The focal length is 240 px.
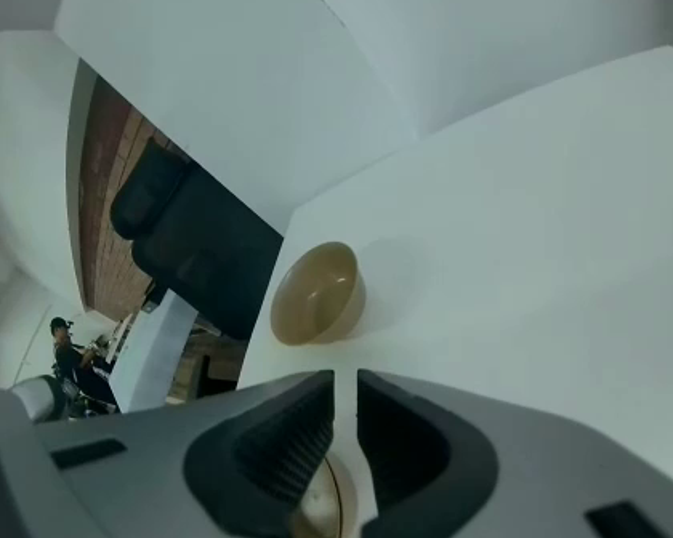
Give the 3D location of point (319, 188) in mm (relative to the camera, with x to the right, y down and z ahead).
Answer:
(-35, -166, 479)

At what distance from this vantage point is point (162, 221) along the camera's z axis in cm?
66.8

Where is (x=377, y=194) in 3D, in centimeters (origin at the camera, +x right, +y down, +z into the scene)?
(6.1, -11.2, 34.9)

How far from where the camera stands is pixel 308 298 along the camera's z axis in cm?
28.3

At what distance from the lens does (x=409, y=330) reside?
206mm

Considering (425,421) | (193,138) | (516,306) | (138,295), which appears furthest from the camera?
(138,295)

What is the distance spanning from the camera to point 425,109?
31.8cm

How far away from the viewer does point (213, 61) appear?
29.0cm

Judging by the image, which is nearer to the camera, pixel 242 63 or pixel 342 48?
pixel 342 48

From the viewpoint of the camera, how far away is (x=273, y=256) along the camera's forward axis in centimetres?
73.8

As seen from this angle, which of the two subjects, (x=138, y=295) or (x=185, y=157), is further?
(x=138, y=295)

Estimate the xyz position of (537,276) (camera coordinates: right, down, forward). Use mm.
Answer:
(155, 8, 155)

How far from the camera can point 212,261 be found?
73.4cm

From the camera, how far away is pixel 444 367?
17.0 centimetres

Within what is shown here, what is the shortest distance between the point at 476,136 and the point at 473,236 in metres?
0.175

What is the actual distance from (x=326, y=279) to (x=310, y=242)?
0.430 feet

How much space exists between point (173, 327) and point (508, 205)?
1.143m

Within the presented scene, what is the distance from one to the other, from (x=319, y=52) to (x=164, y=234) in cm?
70.6

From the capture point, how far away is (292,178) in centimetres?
47.0

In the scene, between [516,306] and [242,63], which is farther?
[242,63]

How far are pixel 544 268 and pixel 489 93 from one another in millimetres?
304

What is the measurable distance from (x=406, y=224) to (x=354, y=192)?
5.87 inches

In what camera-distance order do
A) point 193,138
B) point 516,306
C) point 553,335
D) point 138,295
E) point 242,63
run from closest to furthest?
point 553,335
point 516,306
point 242,63
point 193,138
point 138,295
